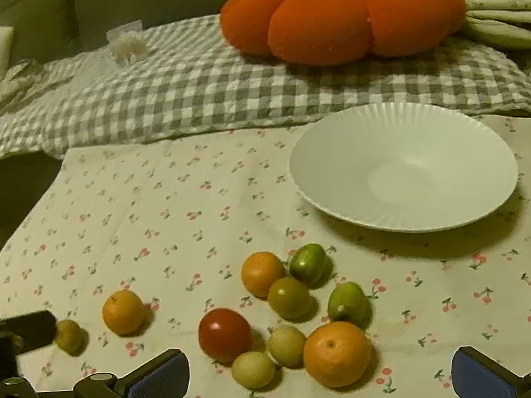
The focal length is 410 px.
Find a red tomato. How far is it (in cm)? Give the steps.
Location: (222, 331)
Opposite edges: (208, 312), (238, 355)
Apparent span = √((238 - 208)² + (355 - 312)²) = 52 px
True span ≈ 3.5 cm
Depth = focal length · true span / apparent span = 410 · 3.5 / 52 = 27.6 cm
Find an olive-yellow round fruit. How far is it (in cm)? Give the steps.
Location: (253, 370)
Opposite edges: (239, 355), (267, 384)
Apparent span = √((267 - 239)² + (384 - 355)²) = 40 px
True span ≈ 2.6 cm
Depth = focal length · true span / apparent span = 410 · 2.6 / 40 = 26.6 cm
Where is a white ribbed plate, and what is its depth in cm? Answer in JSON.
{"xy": [403, 167], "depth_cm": 39.9}
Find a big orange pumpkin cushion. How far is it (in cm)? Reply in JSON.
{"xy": [322, 15], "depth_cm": 42.0}
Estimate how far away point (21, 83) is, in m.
0.76
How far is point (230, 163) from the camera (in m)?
0.44
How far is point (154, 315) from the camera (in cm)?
31.0
